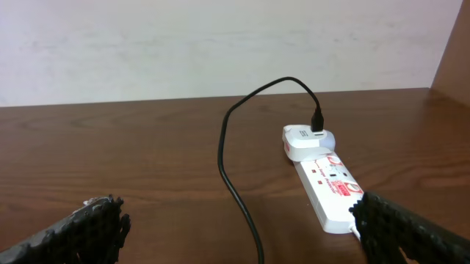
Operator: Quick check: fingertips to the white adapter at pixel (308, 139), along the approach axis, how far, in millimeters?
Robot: 226 millimeters
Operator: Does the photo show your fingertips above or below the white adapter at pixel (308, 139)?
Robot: below
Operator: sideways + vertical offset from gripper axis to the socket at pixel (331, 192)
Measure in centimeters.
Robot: 12.2 centimeters to the right, 12.1 centimeters down
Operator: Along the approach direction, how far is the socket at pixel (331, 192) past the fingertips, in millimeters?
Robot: 166 millimeters
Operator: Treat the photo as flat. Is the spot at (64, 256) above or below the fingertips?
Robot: below
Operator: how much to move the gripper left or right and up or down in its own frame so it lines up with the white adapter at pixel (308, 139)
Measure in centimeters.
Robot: 10.4 centimeters to the right, 7.8 centimeters down
